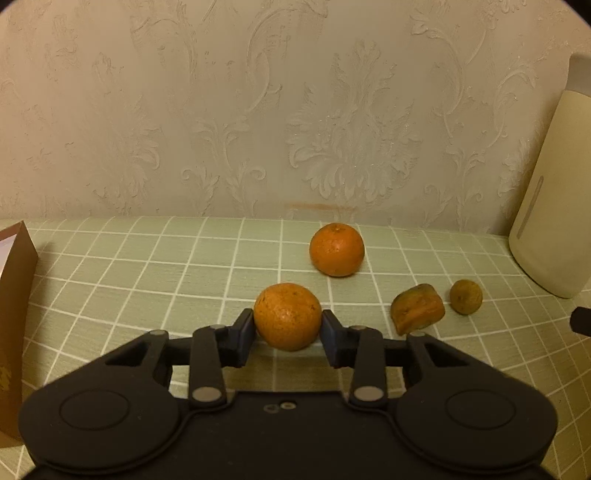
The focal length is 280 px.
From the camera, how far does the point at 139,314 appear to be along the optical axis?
169 mm

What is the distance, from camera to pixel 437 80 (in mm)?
207

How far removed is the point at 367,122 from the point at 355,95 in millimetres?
30

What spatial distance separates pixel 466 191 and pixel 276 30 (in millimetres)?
273

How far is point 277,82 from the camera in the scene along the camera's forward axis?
0.717 feet

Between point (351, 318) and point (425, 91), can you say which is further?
point (425, 91)

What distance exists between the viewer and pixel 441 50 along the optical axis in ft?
0.614

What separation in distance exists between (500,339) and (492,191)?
206 mm

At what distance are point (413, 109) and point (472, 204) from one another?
147 mm

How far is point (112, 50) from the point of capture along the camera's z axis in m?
0.179

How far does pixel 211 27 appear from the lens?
18.1 cm

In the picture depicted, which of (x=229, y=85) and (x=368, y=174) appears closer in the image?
(x=229, y=85)

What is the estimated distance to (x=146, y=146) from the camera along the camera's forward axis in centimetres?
24.7

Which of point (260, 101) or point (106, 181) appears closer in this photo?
point (260, 101)

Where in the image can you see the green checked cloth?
(148,281)

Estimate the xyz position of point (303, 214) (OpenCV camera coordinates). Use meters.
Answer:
(0.015, -0.040, 0.299)

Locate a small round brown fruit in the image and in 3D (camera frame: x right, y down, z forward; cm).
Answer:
(466, 296), at (13.2, 3.4, 17.4)

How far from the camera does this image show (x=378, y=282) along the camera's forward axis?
21.1cm

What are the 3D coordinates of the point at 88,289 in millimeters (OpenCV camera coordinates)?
(-165, 32, 181)

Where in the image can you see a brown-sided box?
[15,314]

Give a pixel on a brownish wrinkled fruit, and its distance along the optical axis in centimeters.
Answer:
[417,308], 15.8 centimeters
